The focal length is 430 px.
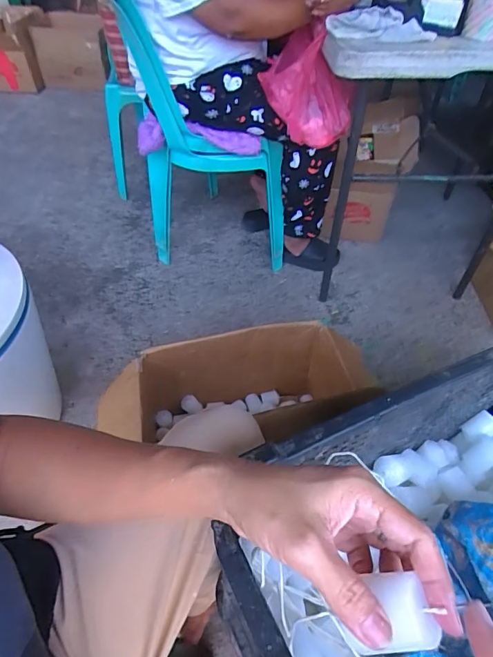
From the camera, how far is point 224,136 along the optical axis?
1133 millimetres

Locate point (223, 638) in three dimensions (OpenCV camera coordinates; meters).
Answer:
(-0.043, 0.580, 0.799)

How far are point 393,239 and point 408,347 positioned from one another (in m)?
0.529

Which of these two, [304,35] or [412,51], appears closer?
[412,51]

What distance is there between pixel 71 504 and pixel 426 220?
1.621m

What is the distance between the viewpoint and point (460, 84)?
222.9 centimetres

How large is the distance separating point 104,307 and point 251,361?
0.632 m

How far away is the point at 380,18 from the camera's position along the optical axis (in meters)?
0.799

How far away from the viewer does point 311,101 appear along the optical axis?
94.4 cm

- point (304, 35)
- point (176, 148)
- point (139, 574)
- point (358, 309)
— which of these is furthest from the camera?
point (358, 309)

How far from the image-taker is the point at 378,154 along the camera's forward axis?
4.290 feet

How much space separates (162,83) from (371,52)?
577 mm

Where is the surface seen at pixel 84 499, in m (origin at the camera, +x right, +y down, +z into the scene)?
(-0.117, 0.124, 0.310)

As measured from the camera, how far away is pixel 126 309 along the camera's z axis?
1.380 m

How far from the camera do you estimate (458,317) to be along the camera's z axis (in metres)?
1.352

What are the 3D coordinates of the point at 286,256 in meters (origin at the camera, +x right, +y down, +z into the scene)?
(0.137, -0.249, 1.476)

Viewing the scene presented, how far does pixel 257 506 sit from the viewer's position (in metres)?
0.241

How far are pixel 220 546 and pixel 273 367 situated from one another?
69.0 centimetres

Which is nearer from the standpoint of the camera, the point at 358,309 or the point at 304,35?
the point at 304,35

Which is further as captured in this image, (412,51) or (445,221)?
(445,221)

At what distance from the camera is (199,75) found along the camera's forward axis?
1.032 metres

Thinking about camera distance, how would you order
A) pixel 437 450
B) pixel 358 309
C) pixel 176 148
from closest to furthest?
1. pixel 437 450
2. pixel 176 148
3. pixel 358 309

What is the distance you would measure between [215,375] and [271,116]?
0.644 m
